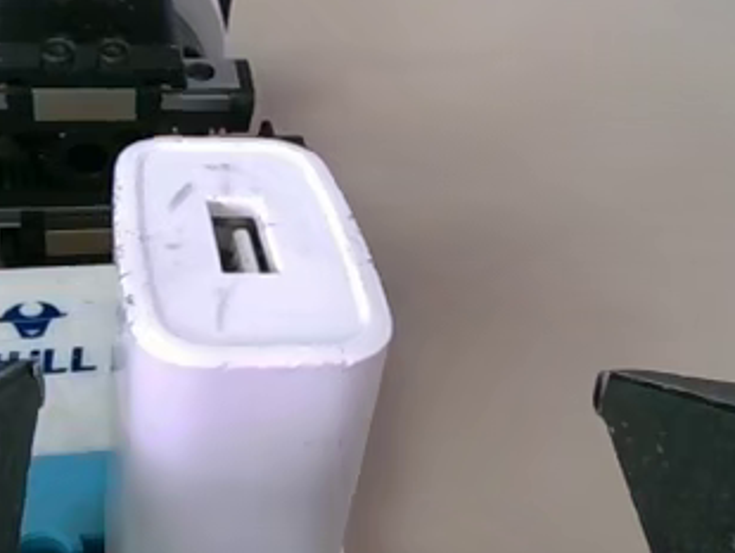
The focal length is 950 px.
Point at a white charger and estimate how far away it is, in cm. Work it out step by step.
Location: (254, 314)
Opposite edges: (119, 409), (370, 414)
Size in the image = sqrt((370 - 119)^2 + (414 - 409)^2) = 251 px
Real size ≈ 2.4 cm
Depth = focal length * real size / size in the image = 950 * 2.4 / 251 = 9.1 cm
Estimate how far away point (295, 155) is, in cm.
11.2
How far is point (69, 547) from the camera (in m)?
0.116
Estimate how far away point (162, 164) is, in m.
0.109
